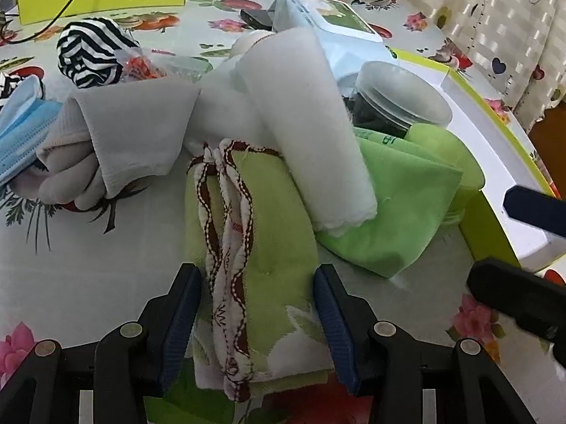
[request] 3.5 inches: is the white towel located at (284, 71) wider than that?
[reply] No.
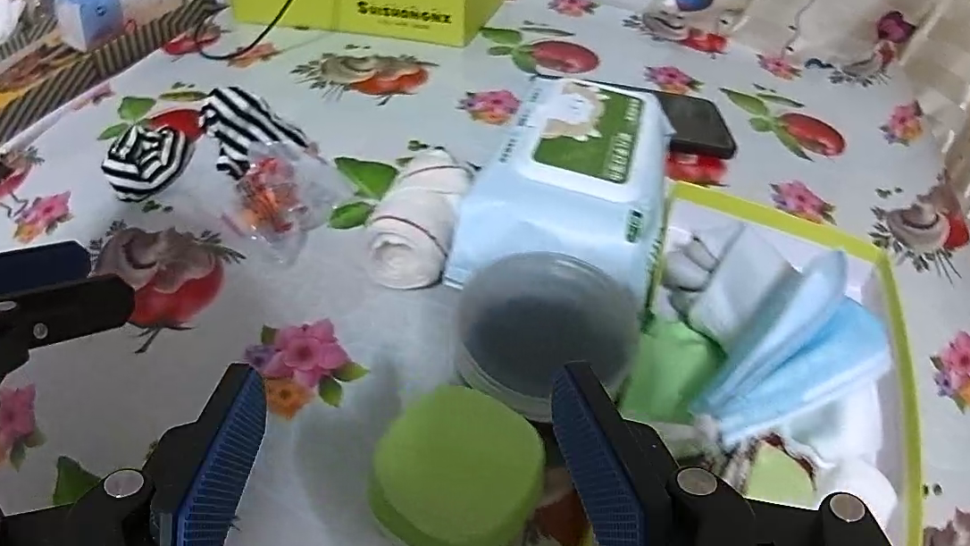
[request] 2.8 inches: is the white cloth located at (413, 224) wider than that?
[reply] No.
